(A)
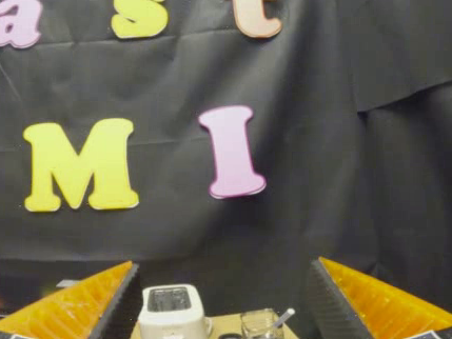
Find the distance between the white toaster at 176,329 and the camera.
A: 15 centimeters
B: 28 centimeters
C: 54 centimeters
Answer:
C
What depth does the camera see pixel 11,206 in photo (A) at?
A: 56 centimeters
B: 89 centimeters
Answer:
B
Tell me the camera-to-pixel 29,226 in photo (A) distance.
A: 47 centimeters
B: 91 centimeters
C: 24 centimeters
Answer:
B
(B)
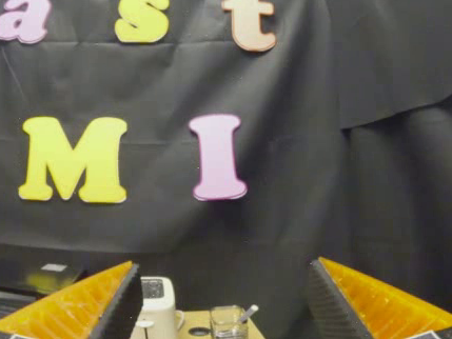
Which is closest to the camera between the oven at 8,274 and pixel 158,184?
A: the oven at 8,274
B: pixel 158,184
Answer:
A
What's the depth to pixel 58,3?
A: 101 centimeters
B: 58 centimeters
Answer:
A
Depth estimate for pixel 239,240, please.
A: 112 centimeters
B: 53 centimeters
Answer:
A
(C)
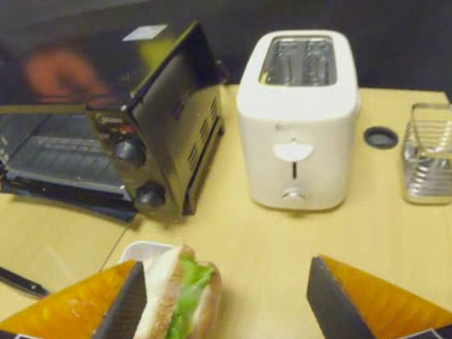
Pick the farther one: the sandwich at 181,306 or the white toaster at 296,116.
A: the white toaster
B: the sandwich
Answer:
A
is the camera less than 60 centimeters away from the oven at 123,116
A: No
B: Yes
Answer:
B
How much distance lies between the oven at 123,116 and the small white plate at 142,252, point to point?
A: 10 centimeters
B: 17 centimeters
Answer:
B
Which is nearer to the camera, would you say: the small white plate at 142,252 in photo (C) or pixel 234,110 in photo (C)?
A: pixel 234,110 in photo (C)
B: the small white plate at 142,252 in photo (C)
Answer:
B
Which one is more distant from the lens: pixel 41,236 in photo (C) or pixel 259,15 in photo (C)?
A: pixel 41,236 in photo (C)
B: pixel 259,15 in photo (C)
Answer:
B
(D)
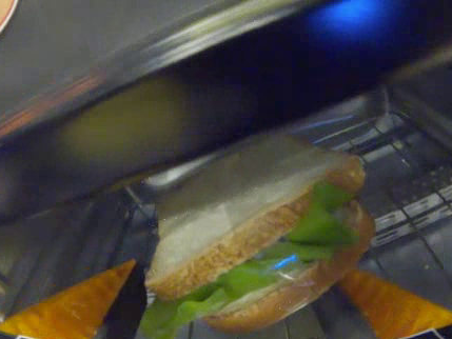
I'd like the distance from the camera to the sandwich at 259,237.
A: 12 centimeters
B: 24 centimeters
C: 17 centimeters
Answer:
A
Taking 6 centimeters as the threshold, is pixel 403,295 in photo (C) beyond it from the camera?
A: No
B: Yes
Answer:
B
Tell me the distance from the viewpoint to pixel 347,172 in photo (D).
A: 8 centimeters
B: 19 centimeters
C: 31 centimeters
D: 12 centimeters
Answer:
D
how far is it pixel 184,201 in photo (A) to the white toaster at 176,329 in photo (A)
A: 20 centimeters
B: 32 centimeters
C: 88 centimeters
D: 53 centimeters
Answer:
D
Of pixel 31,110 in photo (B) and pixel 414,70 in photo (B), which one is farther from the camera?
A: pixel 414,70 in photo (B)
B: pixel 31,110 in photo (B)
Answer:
B
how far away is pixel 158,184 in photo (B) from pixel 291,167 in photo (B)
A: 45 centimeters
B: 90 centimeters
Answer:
A
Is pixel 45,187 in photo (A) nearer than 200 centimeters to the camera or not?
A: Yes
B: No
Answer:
A
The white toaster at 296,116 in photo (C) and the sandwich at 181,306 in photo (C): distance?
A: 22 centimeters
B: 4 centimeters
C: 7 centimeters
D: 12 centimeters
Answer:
A
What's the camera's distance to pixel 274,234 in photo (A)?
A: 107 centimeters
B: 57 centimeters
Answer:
A
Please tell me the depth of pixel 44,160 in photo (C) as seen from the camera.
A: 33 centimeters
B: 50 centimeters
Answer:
B
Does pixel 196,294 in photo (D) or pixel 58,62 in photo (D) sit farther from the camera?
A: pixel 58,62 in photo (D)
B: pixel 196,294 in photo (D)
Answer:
A
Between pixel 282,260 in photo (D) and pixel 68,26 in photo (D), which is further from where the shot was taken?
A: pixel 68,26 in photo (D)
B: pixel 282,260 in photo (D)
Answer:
A
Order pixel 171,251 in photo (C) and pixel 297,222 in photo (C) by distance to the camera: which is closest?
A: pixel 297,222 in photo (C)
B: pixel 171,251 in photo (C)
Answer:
B
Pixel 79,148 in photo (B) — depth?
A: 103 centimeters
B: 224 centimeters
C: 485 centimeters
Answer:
A
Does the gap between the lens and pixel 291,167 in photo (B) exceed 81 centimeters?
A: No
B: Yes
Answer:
B
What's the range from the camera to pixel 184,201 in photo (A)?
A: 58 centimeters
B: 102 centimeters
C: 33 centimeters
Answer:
B
